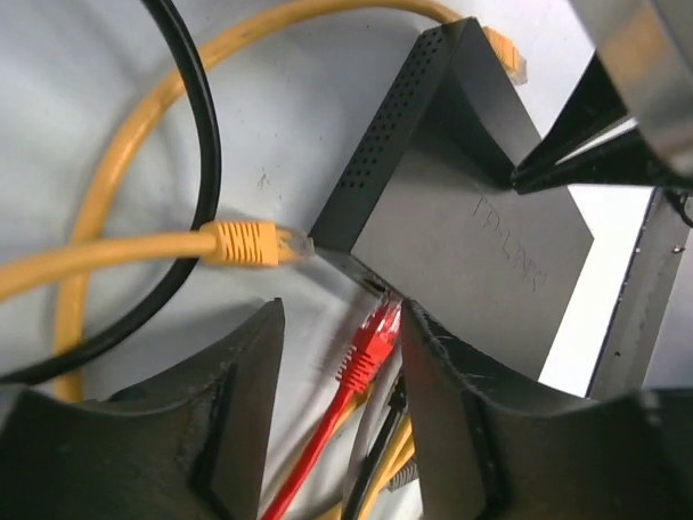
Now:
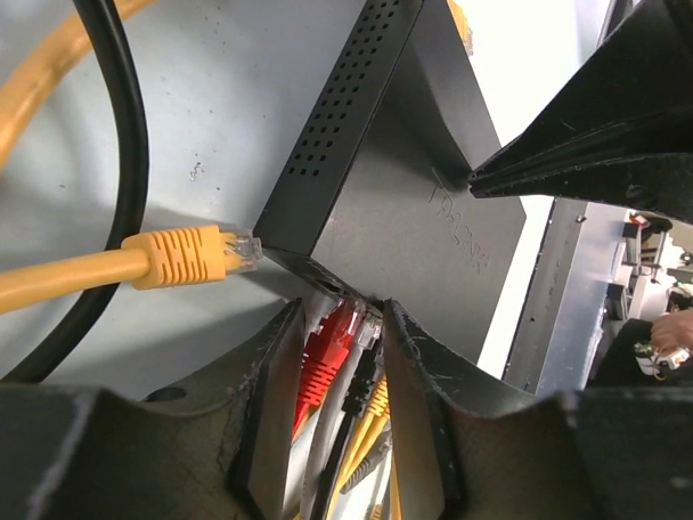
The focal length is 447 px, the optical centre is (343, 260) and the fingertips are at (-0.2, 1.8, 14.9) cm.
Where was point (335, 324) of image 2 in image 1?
[380, 320]
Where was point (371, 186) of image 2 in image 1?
[411, 196]
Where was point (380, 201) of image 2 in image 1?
[419, 210]
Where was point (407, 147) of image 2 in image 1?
[448, 164]
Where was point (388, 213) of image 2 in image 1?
[428, 221]
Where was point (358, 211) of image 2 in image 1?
[397, 216]
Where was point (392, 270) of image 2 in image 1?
[433, 274]
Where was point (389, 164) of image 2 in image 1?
[430, 179]
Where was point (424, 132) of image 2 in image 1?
[467, 151]
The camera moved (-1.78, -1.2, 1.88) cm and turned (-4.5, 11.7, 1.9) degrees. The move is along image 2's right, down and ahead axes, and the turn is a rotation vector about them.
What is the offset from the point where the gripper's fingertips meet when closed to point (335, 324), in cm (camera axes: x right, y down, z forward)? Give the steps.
In image 1: (380, 320)
Lens distortion: small
With the camera's turn undone = (380, 320) rotated by (4.5, -11.7, -1.9) degrees = (290, 285)
Disparity in x = 290 - 335 = -45 px
Pixels from centre = 290 - 343 = -53 px
Depth = (focal length * move right - pixels from centre * move ahead) / disparity = (447 * (-1.78) - (-53) * 1.88) / (-45) = (-795.66 - (-99.64)) / (-45) = -696.02 / (-45) = 15.5 cm
Right of the camera = (x - centre x) * depth / focal length = (335 - 343) * 15.5 / 447 = -0.3 cm
Down from the camera = (y - centre y) * depth / focal length = (324 - 260) * 15.5 / 447 = 2.2 cm
Offset = (right, down, depth) - fingertips = (-0.3, 2.2, 15.5) - (-0.2, 1.8, 14.9) = (-0.1, 0.4, 0.6) cm
Would the fingertips close on that exact spot? yes
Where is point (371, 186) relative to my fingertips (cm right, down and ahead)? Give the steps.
In image 1: (411, 196)
Lens distortion: small
With the camera's turn undone = (411, 196) rotated by (4.5, -11.7, -1.9) degrees = (317, 160)
Disparity in x = 317 - 371 = -54 px
Pixels from centre = 317 - 343 = -26 px
Depth = (focal length * move right - pixels from centre * move ahead) / disparity = (447 * (-1.78) - (-26) * 1.88) / (-54) = (-795.66 - (-48.88)) / (-54) = -746.78 / (-54) = 13.8 cm
Right of the camera = (x - centre x) * depth / focal length = (371 - 343) * 13.8 / 447 = 0.9 cm
Down from the camera = (y - centre y) * depth / focal length = (186 - 260) * 13.8 / 447 = -2.3 cm
Offset = (right, down, depth) - fingertips = (0.9, -2.3, 13.8) - (-0.2, 1.8, 14.9) = (1.1, -4.1, -1.1) cm
Would the fingertips close on that exact spot? no
